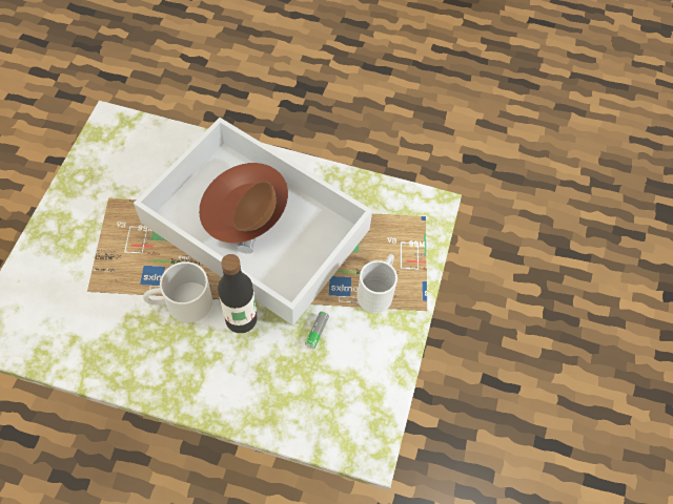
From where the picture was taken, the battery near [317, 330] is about 1.34 m away.
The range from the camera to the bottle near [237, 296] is 1.22 m.
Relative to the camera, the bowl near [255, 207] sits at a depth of 1.43 m.
